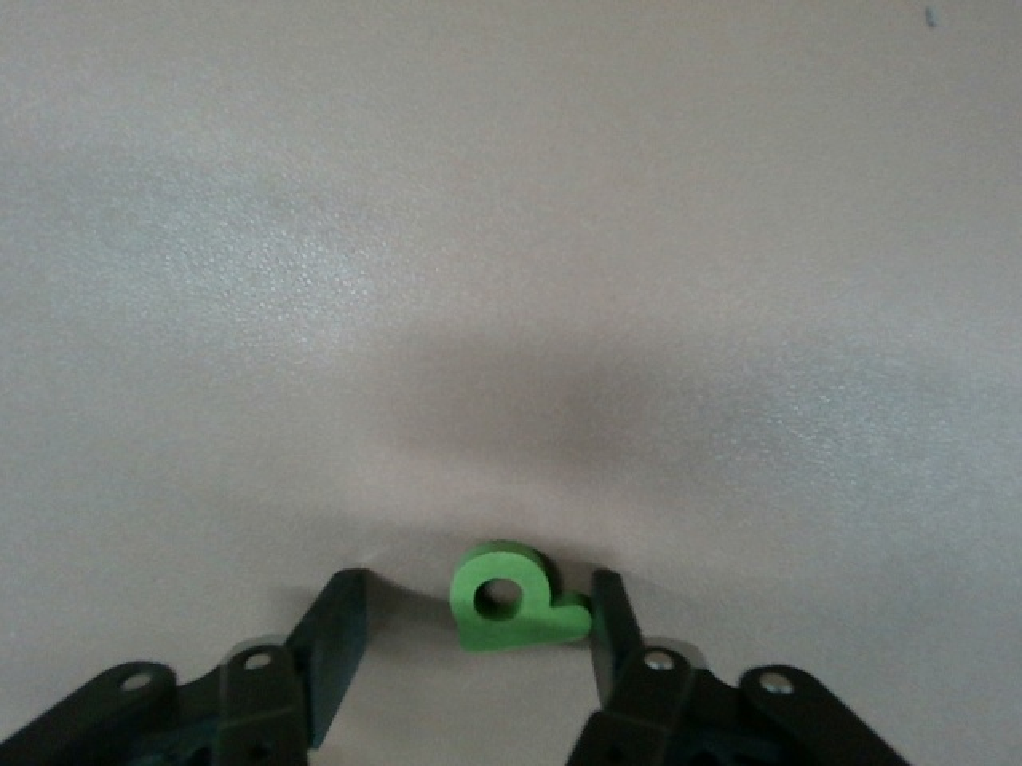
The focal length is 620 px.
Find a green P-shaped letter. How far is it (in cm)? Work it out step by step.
Pixel: (537, 618)
Edges: (512, 541), (525, 645)
Size in the image = √((525 - 512)² + (645 - 541)²) = 105 px
Actual size ≈ 2.5 cm
Depth = focal length × actual size / size in the image = 620 × 2.5 / 105 = 14.8 cm
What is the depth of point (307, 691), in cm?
11.6
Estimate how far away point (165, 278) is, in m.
0.148
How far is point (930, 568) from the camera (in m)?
0.156
